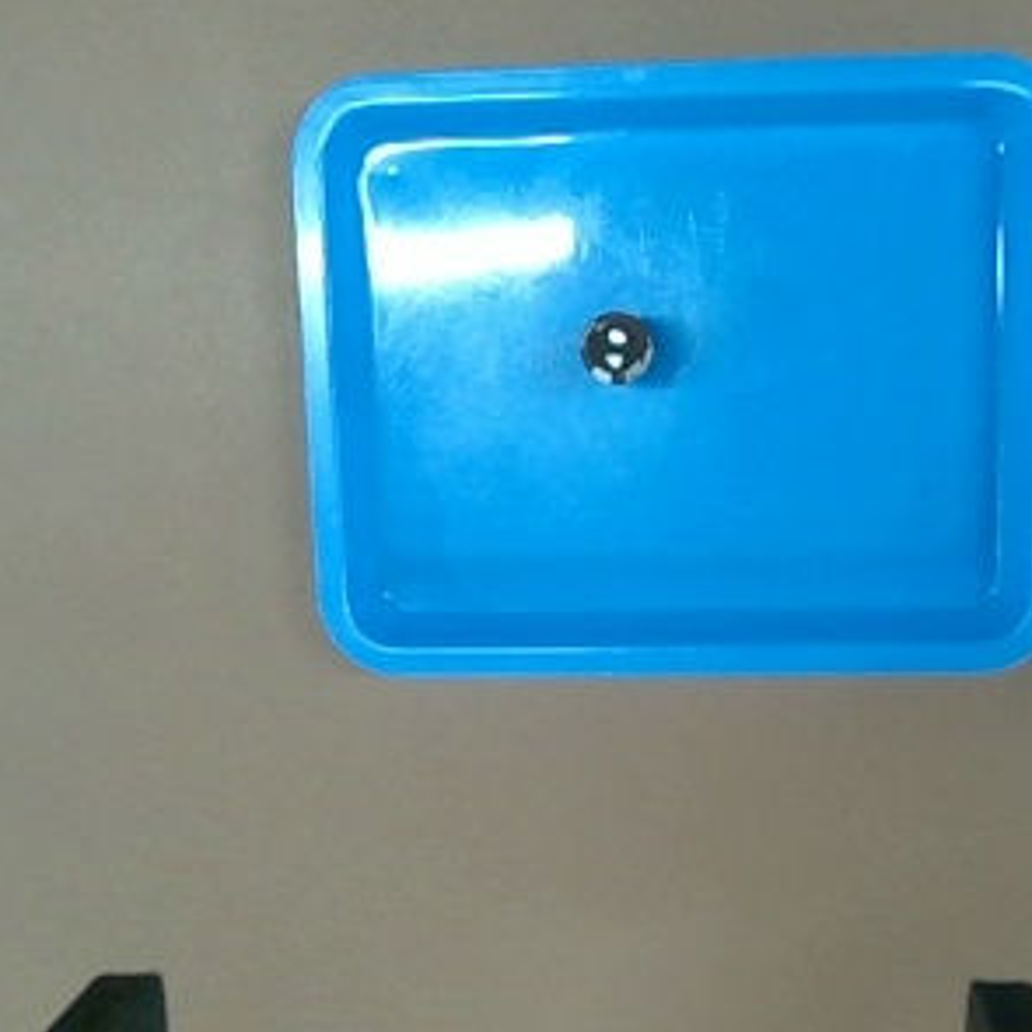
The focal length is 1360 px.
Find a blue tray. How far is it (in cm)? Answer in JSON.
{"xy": [806, 460], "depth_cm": 62.4}
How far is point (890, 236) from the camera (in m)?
0.605
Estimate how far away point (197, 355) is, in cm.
63.2
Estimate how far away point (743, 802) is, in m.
0.655
